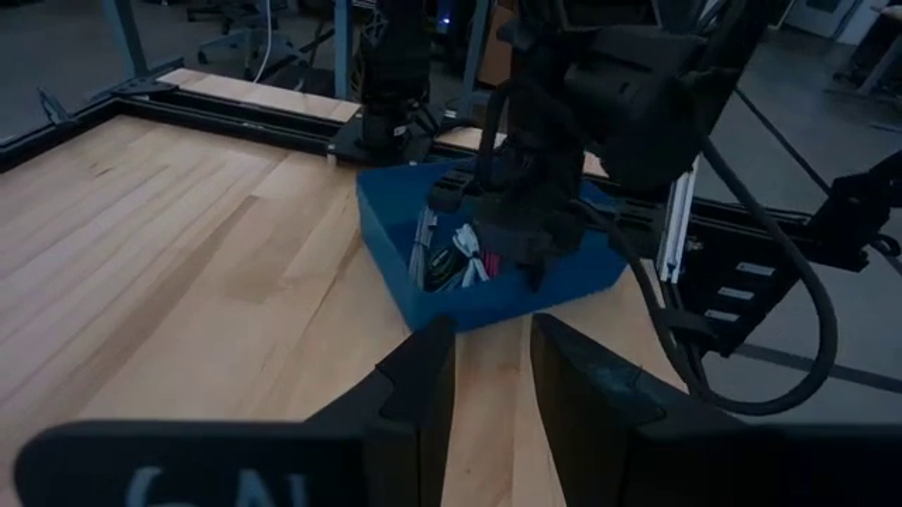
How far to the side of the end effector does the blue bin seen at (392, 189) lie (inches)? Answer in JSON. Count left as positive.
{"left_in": 2.9}
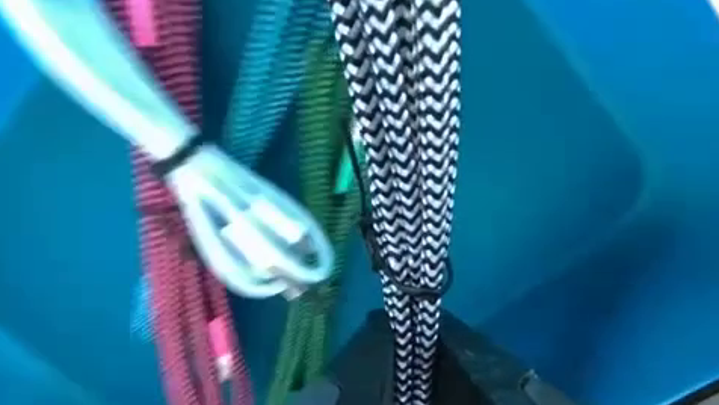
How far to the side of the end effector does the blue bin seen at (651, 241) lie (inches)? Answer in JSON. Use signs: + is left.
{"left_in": -3.2}
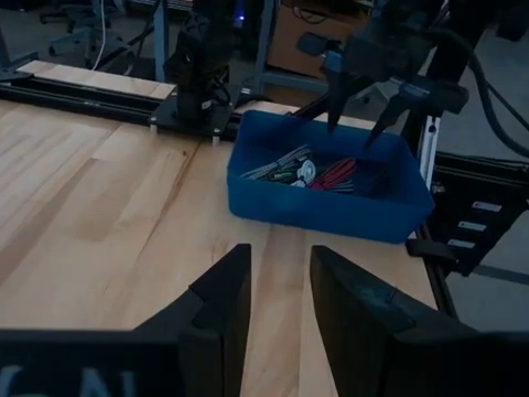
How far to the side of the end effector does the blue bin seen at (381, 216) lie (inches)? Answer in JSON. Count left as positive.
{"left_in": -5.8}
